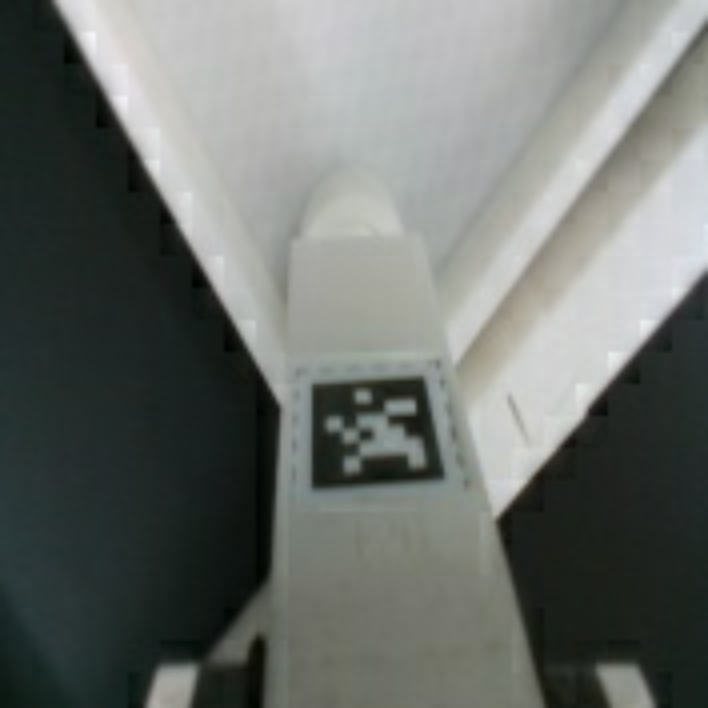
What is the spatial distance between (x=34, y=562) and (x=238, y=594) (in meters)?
0.066

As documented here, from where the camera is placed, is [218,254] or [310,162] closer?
[218,254]

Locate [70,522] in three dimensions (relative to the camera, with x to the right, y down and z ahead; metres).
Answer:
(-0.092, 0.031, 0.206)

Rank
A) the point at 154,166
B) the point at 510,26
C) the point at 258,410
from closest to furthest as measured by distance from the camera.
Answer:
1. the point at 154,166
2. the point at 510,26
3. the point at 258,410

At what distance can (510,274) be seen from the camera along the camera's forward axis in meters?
0.167

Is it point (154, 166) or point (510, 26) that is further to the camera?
point (510, 26)

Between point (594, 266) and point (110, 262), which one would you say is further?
point (110, 262)

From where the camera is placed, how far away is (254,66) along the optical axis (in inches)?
7.04

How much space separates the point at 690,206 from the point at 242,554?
0.146 metres

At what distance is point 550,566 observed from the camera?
0.216 meters

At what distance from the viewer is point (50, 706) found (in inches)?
8.56

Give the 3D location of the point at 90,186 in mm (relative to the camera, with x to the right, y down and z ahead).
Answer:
(-77, -28, 186)

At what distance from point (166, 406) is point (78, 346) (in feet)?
0.091

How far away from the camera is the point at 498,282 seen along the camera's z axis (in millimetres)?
168

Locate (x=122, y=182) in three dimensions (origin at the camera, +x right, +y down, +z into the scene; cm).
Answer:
(-6.8, -2.8, 18.7)

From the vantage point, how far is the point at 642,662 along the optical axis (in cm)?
22.6

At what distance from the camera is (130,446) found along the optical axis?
20.2cm

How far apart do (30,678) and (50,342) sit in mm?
70

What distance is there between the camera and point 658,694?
0.750 feet

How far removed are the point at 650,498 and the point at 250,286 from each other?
141 mm

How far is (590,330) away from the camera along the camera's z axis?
0.170 metres

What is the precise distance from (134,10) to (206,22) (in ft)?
0.063

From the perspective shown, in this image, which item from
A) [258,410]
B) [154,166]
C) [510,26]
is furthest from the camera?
[258,410]
